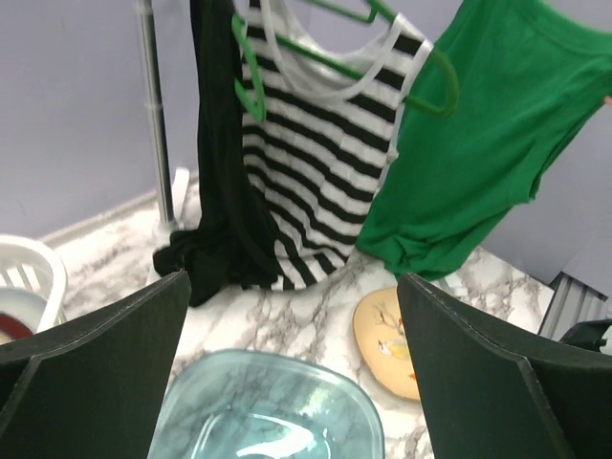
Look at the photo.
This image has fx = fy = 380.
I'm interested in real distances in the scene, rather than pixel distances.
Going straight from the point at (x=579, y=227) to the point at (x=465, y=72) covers 42.8 centimeters.
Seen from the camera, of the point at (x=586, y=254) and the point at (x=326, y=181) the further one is the point at (x=586, y=254).
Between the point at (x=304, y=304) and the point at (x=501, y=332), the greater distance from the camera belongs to the point at (x=304, y=304).
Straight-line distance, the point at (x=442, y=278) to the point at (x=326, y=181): 31.4 centimeters.
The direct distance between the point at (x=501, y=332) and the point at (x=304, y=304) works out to 55.1 centimeters.
